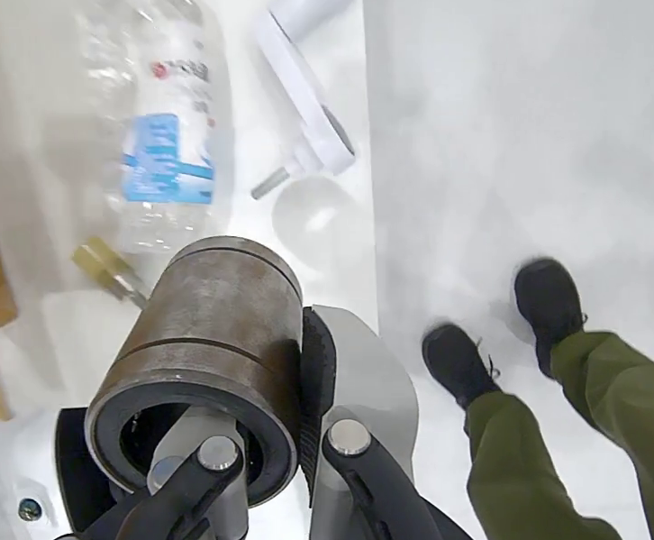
1. The bottle at 164,114 or the surface at 523,530: which one is farther away from the camera?
the surface at 523,530
2. The surface at 367,261 or the metal cylinder at 211,310: which one is farther away from the camera?
the surface at 367,261
3. The surface at 477,341 or the surface at 344,71: which one is farther away from the camera?
the surface at 477,341
4. The surface at 594,116 or the surface at 248,229: which one is farther away from the camera?
the surface at 594,116
5. How far from the bottle at 164,114 is the surface at 367,261?
roughly 151 mm
6. What's the distance to the surface at 390,59 from the camera position?
roughly 838 mm
7. Distance between the surface at 344,71 and the surface at 390,59 please
roughly 629 mm
8. Next, the distance between the surface at 594,116 and the metal cylinder at 211,310.
roughly 964 mm
